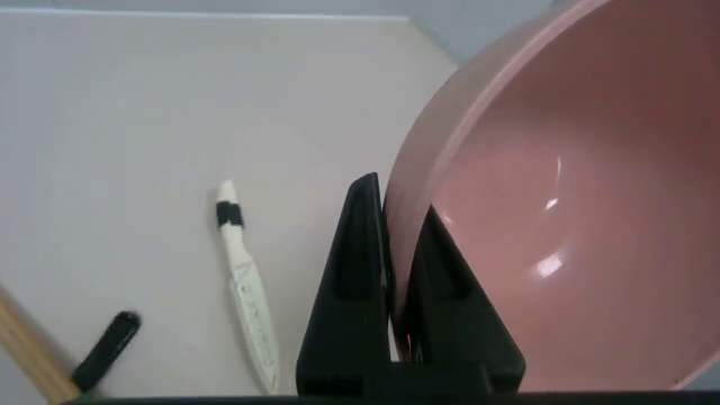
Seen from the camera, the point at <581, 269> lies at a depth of 15.5 centimetres.
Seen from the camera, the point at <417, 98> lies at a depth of 64.8 centimetres.
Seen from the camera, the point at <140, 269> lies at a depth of 29.3 centimetres.
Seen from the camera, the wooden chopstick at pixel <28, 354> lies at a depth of 22.5 centimetres.
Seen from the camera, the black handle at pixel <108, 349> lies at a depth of 24.7 centimetres.
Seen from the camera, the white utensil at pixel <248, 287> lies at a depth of 30.9 centimetres.
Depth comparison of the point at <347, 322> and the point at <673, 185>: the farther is the point at <673, 185>.
